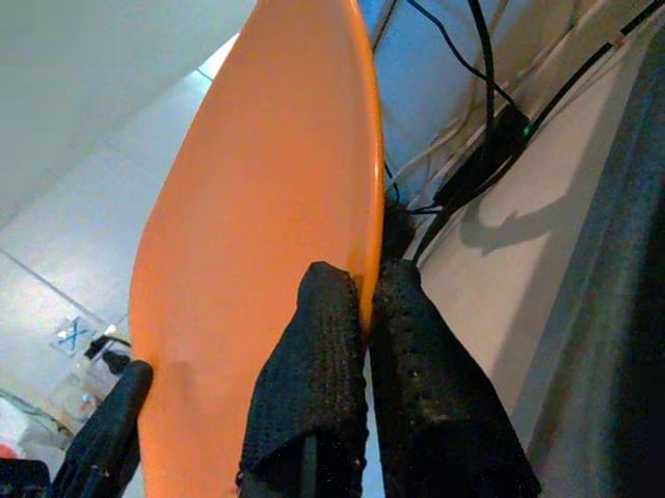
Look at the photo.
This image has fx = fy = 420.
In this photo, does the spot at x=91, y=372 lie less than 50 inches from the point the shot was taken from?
yes
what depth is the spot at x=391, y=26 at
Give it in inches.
around 18.1 inches
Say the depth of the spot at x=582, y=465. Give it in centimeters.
around 12.8 centimeters
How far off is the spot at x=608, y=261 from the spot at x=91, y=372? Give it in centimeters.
around 87.3 centimeters
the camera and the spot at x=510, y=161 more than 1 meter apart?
no
